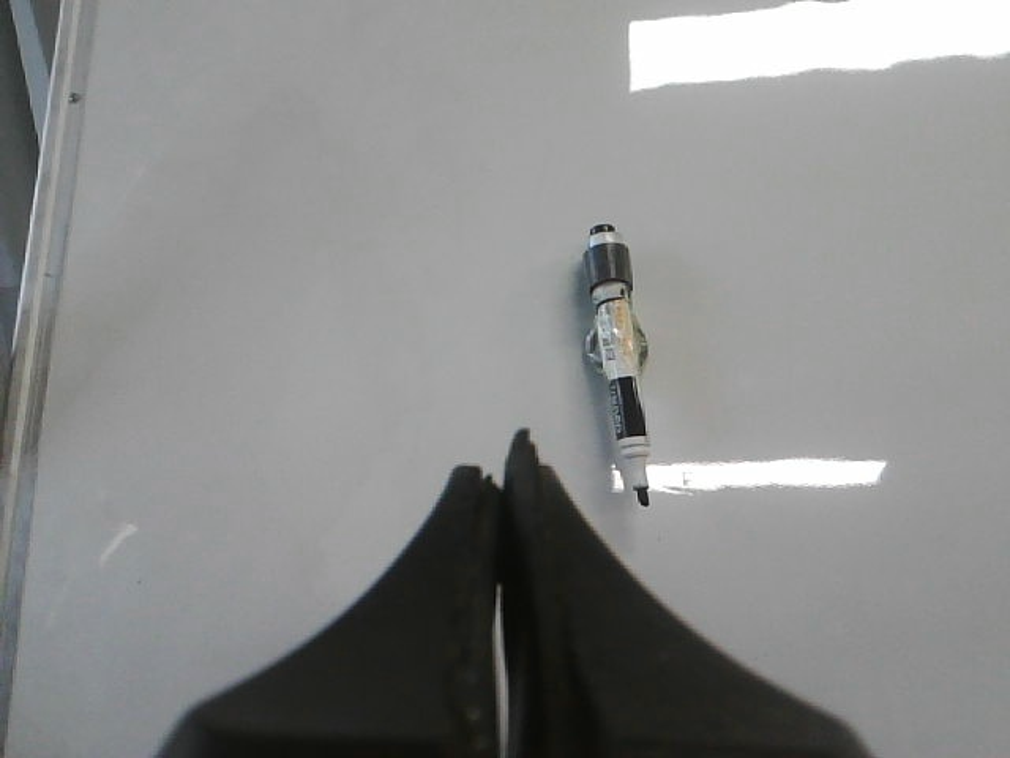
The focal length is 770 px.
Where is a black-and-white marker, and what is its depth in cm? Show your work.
Position in the image: (616, 332)
Endpoints: (598, 225), (644, 503)
Span in the image = √((644 − 598)² + (503 − 225)²) = 282 px
Physical span ≈ 13.6 cm
Distance from the camera = focal length × physical span / span in the image = 770 × 13.6 / 282 = 37.1 cm
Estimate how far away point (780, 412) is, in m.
0.38
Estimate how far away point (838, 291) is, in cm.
39.0
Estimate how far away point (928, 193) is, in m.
0.40
